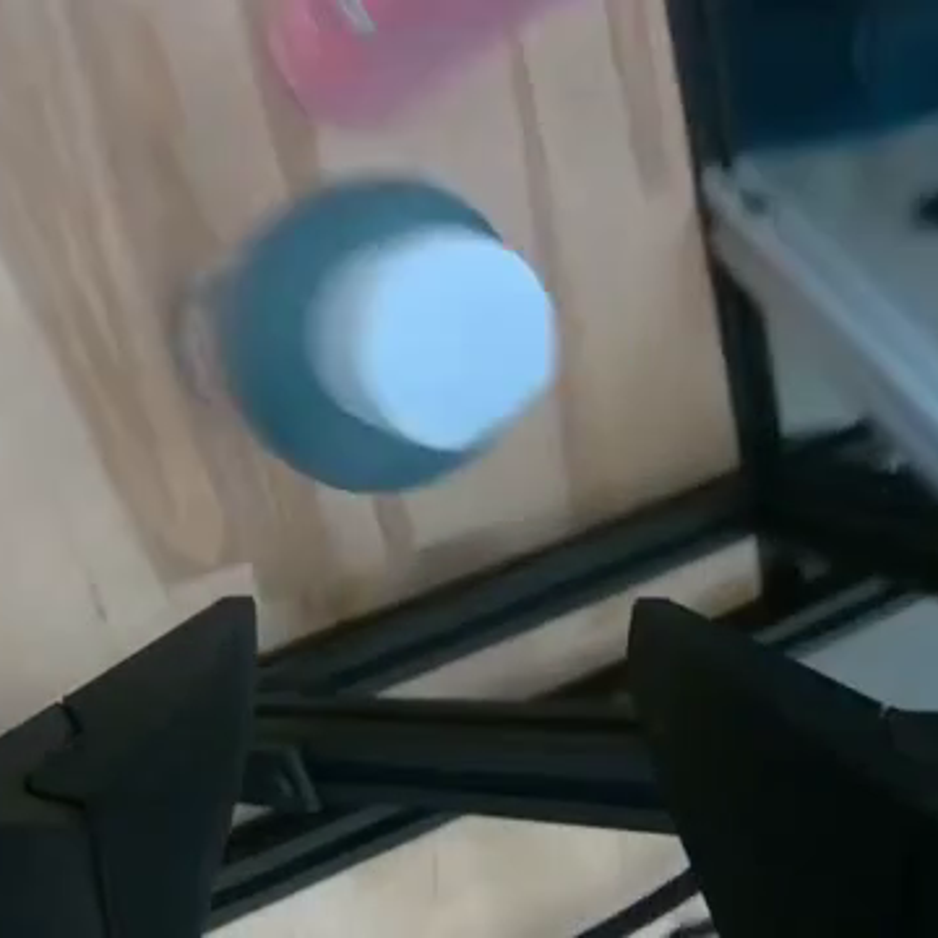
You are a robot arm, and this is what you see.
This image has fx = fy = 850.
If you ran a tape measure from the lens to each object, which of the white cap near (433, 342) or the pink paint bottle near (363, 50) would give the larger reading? The pink paint bottle.
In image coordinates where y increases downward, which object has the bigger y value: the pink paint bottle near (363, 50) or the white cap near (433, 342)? The white cap.
